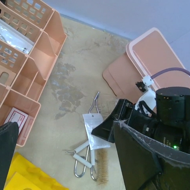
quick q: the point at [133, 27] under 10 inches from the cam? No.
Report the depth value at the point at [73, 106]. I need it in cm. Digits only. 45.3
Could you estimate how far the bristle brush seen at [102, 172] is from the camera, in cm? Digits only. 42.2
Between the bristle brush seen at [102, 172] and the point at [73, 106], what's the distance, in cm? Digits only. 17.9
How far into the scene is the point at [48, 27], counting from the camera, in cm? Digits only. 45.3
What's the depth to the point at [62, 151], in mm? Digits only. 394
